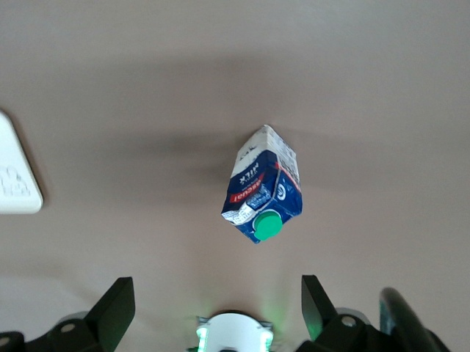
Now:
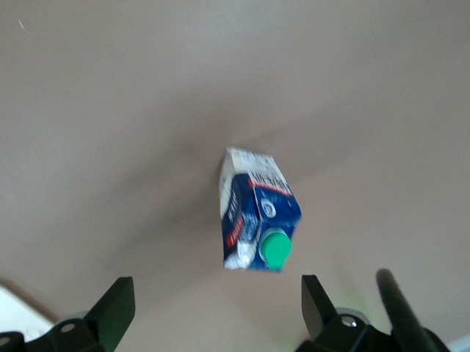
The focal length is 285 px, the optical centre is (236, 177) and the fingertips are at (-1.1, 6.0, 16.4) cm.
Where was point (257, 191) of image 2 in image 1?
[281, 173]
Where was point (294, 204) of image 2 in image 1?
[300, 201]
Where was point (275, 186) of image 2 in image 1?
[292, 178]
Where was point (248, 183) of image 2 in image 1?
[275, 163]
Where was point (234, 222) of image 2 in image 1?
[244, 185]
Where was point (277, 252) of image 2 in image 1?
[267, 227]
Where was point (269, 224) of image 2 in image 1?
[275, 204]
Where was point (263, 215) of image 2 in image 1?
[275, 195]
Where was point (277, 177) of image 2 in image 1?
[294, 172]
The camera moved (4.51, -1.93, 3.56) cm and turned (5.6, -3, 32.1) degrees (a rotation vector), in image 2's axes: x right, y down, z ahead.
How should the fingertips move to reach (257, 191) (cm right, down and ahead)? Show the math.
In image 1: (281, 173)
Lens distortion: small
With the camera's turn undone = (281, 173) rotated by (-5.6, 3, -32.1) degrees = (294, 172)
Shift in x = 294 - 257 = 37 px
Pixels from centre = 294 - 236 = 58 px
Depth = (focal length · move right - pixels from centre · move ahead) / shift = (285 · 4.51 - 58 · 3.56) / 37 = (1285.35 - 206.48) / 37 = 1078.87 / 37 = 29.2 cm
Right of the camera = (x - centre x) · depth / focal length = (257 - 236) · 29.2 / 285 = 2.2 cm
Down from the camera = (y - centre y) · depth / focal length = (191 - 177) · 29.2 / 285 = 1.4 cm
Offset = (right, down, depth) - fingertips = (2.2, 1.4, 29.2) - (-1.1, 6.0, 16.4) = (3.3, -4.6, 12.8) cm
If I closed now, would that point be between the fingertips? no
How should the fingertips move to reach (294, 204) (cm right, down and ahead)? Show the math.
In image 1: (300, 201)
Lens distortion: small
With the camera's turn undone = (300, 201) rotated by (-5.6, 3, -32.1) degrees = (326, 186)
Shift in x = 326 - 294 = 32 px
Pixels from centre = 326 - 236 = 90 px
Depth = (focal length · move right - pixels from centre · move ahead) / shift = (285 · 4.51 - 90 · 3.56) / 32 = (1285.35 - 320.4) / 32 = 964.95 / 32 = 30.2 cm
Right of the camera = (x - centre x) · depth / focal length = (294 - 236) · 30.2 / 285 = 6.1 cm
Down from the camera = (y - centre y) · depth / focal length = (204 - 177) · 30.2 / 285 = 2.9 cm
Offset = (right, down, depth) - fingertips = (6.1, 2.9, 30.2) - (-1.1, 6.0, 16.4) = (7.2, -3.1, 13.8) cm
If I closed now, would that point be between the fingertips? no
